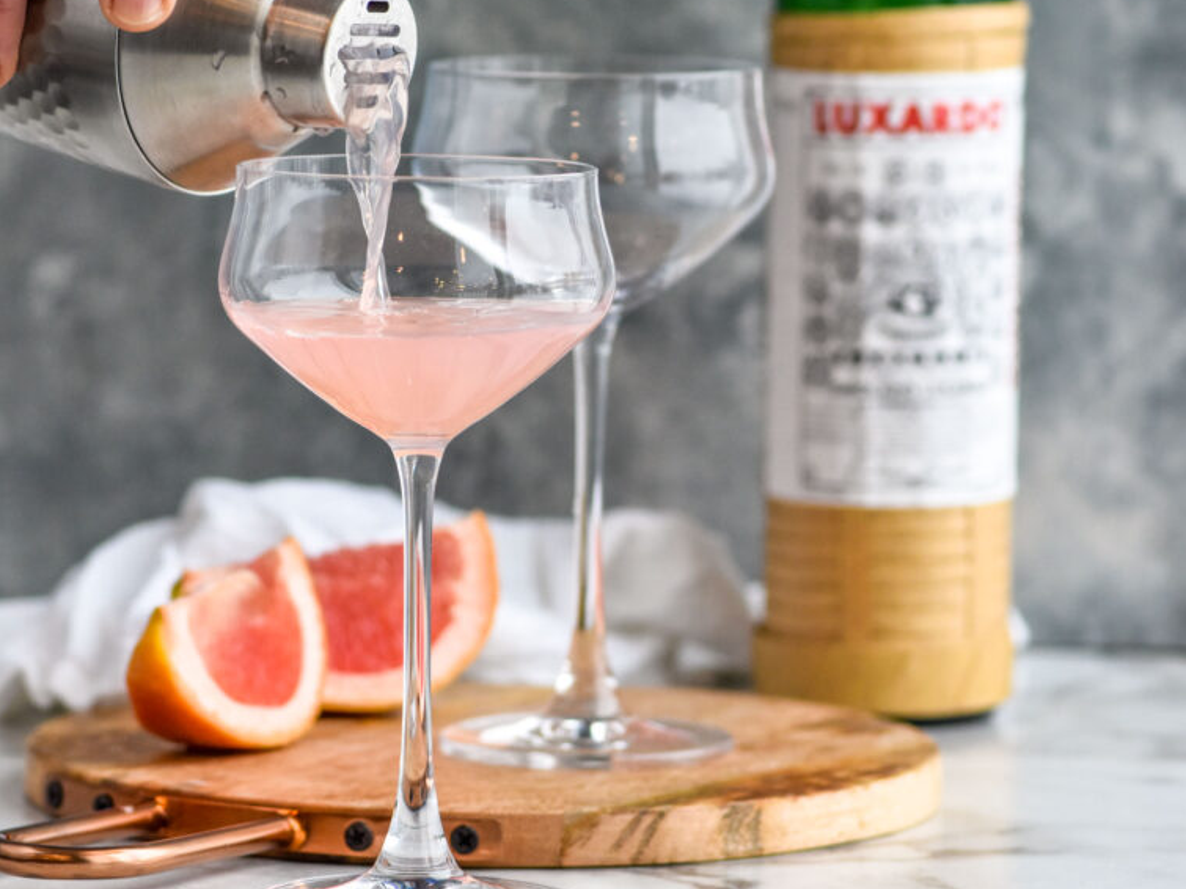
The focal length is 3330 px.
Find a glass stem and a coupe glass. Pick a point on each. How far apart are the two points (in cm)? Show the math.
Glass stem: at (417, 721), depth ≈ 79.3 cm
Coupe glass: at (418, 395), depth ≈ 78.4 cm
Gap in the image plane ≈ 7.8 cm
Depth gap = 79.3 − 78.4 = 0.9 cm
Straight-line distance = √(gap in the image plane² + depth gap²) = √(7.8² + 0.9²) = 7.9 cm
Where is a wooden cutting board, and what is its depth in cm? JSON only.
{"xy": [484, 801], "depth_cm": 86.7}
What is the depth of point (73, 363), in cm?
124.1
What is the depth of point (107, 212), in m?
1.228
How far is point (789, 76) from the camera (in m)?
1.030
